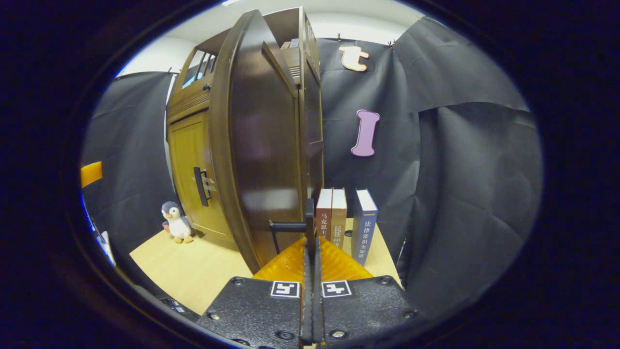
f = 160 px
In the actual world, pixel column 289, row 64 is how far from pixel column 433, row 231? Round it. 98 cm
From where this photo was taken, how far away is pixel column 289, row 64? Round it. 28 cm
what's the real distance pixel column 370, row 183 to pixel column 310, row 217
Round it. 91 cm
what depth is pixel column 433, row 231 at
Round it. 57 cm
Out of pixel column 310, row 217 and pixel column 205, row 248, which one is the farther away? pixel column 205, row 248
